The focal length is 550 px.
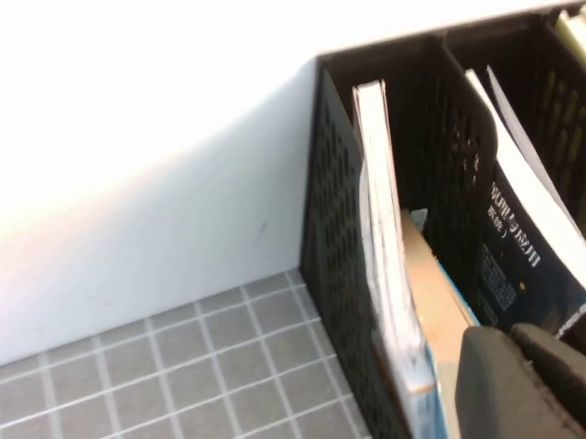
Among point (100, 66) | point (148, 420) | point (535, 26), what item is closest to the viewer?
point (100, 66)

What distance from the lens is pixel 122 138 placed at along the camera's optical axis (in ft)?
1.18

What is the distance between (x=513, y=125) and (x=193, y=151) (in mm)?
227

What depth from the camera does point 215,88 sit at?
0.35 m

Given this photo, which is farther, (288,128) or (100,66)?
(288,128)

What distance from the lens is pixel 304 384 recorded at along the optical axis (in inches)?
21.14

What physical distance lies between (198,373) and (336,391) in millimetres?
135

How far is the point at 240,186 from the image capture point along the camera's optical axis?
1.476 ft

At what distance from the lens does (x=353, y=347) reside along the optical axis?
18.72 inches

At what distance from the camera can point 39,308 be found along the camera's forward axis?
0.48m

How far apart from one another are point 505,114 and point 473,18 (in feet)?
0.23

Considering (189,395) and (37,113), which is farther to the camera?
(189,395)

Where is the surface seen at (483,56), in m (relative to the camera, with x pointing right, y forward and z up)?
(0.144, 0.414, 0.127)

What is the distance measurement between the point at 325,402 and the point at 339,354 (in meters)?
0.05

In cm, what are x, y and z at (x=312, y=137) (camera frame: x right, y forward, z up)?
(1.8, 42.8, 6.9)

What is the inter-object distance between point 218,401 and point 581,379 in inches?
18.58

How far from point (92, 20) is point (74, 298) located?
0.912ft

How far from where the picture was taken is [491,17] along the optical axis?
398 millimetres

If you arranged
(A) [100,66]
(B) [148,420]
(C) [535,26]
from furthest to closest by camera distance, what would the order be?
(B) [148,420] > (C) [535,26] > (A) [100,66]

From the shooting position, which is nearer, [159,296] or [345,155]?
[345,155]

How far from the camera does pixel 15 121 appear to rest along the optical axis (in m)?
0.32

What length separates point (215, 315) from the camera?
57.3cm

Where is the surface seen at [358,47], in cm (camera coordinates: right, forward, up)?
(4.6, 37.6, 12.2)
